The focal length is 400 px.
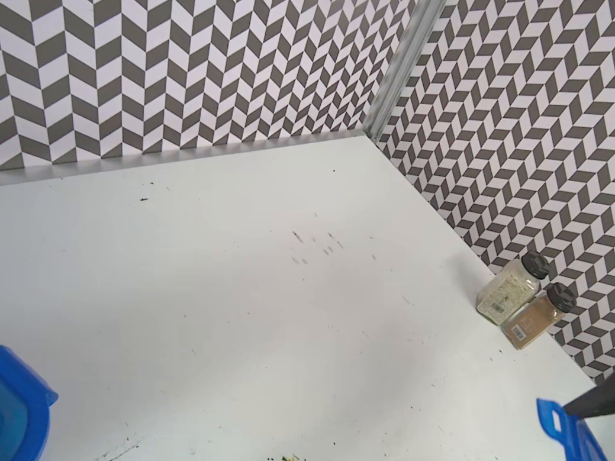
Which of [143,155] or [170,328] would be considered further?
[143,155]

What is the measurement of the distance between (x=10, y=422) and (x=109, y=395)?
16.2 centimetres

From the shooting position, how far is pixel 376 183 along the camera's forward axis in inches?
28.37

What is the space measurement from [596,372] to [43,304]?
0.787 m

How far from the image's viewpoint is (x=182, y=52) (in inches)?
20.21

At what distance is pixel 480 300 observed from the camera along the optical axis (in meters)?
0.580

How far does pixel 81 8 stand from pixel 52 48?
45 mm

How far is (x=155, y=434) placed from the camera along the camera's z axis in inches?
13.10

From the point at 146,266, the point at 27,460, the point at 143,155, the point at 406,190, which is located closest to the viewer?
the point at 27,460

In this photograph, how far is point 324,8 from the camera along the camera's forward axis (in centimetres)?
59.9

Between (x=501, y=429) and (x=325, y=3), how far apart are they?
58.2 cm

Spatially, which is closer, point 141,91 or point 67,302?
point 67,302

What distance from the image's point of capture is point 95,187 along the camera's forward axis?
19.20 inches

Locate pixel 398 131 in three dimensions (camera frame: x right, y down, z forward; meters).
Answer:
(0.192, -0.183, 0.816)

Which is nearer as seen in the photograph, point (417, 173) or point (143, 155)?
point (143, 155)

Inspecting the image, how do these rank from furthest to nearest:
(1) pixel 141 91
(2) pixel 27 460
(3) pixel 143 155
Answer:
(3) pixel 143 155
(1) pixel 141 91
(2) pixel 27 460

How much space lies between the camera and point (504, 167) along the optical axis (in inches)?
26.52

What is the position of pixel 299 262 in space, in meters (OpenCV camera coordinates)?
(-0.006, 0.042, 0.520)

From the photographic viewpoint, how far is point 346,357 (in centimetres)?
44.6

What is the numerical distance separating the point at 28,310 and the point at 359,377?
31.7 centimetres

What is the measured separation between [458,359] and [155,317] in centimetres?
37.3

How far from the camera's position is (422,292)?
1.860 ft

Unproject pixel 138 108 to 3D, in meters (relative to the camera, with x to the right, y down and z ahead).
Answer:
(-0.192, -0.129, 0.523)
